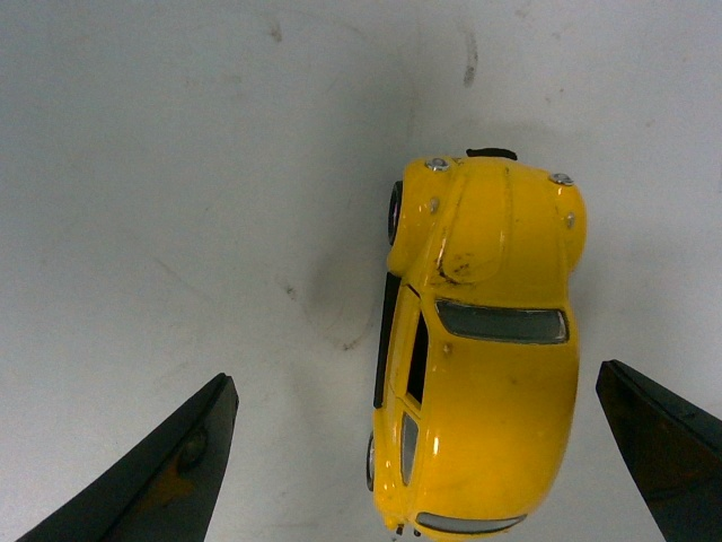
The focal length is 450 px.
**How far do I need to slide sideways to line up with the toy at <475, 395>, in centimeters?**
1.4 cm right

